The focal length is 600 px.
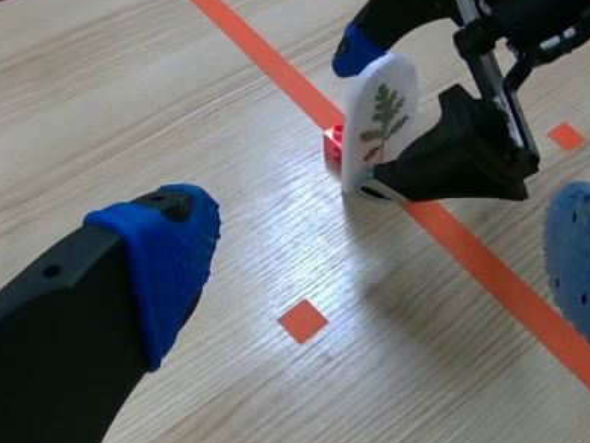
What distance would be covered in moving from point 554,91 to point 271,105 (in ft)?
0.667

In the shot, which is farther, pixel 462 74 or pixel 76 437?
pixel 462 74

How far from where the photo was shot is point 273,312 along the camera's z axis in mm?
331

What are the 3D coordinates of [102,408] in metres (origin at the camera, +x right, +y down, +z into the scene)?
(-0.030, 0.029, 0.096)

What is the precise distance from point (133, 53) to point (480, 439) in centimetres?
36.3

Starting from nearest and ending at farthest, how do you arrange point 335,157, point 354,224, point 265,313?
point 265,313 < point 354,224 < point 335,157

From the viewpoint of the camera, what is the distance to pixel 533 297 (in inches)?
12.77

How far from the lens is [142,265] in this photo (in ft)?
0.334

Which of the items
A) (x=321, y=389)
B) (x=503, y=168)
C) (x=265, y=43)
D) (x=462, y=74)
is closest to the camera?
(x=503, y=168)

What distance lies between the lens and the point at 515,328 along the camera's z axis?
31.5 cm

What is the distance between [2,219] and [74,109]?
0.318 ft

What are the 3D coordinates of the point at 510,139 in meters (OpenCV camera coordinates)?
(0.091, -0.035, 0.244)

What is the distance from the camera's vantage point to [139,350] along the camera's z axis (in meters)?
0.107

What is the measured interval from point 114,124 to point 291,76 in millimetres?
130

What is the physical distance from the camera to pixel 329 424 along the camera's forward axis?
0.296 metres

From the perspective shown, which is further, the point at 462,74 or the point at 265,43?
the point at 265,43

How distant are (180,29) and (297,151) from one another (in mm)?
163

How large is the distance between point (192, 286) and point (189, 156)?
28.9 cm

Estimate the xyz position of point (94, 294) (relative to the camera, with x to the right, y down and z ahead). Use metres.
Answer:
(-0.030, 0.011, 0.091)

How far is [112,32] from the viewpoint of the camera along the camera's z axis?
1.565 feet

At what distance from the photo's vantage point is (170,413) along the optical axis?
0.306m

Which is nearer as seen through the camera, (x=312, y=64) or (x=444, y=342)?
(x=444, y=342)

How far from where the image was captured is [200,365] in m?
0.318
